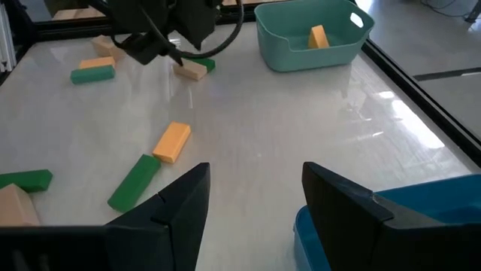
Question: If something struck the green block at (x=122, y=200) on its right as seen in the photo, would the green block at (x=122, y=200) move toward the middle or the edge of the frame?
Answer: the edge

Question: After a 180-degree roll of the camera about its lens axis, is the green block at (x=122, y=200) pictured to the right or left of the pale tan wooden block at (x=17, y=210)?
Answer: left

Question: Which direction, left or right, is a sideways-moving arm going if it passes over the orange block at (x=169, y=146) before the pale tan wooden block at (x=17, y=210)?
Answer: left

